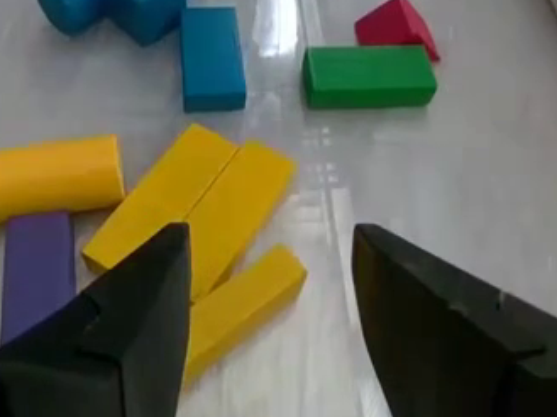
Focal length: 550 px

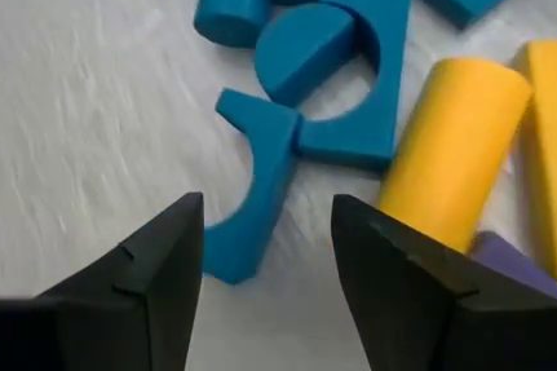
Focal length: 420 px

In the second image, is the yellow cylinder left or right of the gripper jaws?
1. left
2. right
2. right

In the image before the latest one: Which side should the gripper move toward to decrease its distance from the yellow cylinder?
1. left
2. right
1. left

